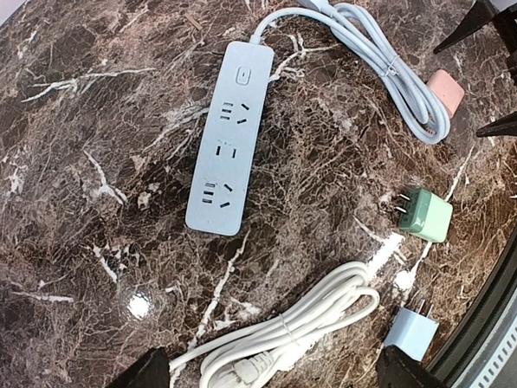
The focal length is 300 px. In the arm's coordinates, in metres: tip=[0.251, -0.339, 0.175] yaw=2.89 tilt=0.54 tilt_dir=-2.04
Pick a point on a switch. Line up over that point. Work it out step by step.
Switch: pixel (243, 75)
Spot straight below the gripper: (252, 291)
Error right in the image ≈ -0.008 m
Error up in the image ≈ 0.184 m
Image right, in the arm's axes = (cos(yaw), sin(yaw)) = (cos(2.89), sin(2.89)) = (-0.969, 0.249)
Image up, in the arm's axes = (-sin(yaw), cos(yaw)) = (-0.249, -0.969)
Move = error right × image right + error up × image up = -0.008 × (-0.969, 0.249) + 0.184 × (-0.249, -0.969) = (-0.038, -0.180) m
Goal = tip + move = (0.251, -0.339) + (-0.038, -0.180) = (0.213, -0.519) m
Length of the move = √((-0.038)² + (-0.180)²) = 0.184 m
Lined up before the move (within 0.02 m)? 0.184 ≥ 0.02, so no
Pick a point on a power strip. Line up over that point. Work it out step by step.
Power strip: pixel (228, 145)
Spot straight below the gripper: (252, 291)
Error right in the image ≈ -0.020 m
Error up in the image ≈ 0.121 m
Image right, in the arm's axes = (cos(yaw), sin(yaw)) = (cos(2.89), sin(2.89)) = (-0.969, 0.249)
Image up, in the arm's axes = (-sin(yaw), cos(yaw)) = (-0.249, -0.969)
Move = error right × image right + error up × image up = -0.020 × (-0.969, 0.249) + 0.121 × (-0.249, -0.969) = (-0.011, -0.122) m
Goal = tip + move = (0.251, -0.339) + (-0.011, -0.122) = (0.240, -0.461) m
Length of the move = √((-0.011)² + (-0.122)²) = 0.122 m
Lined up before the move (within 0.02 m)? 0.122 ≥ 0.02, so no
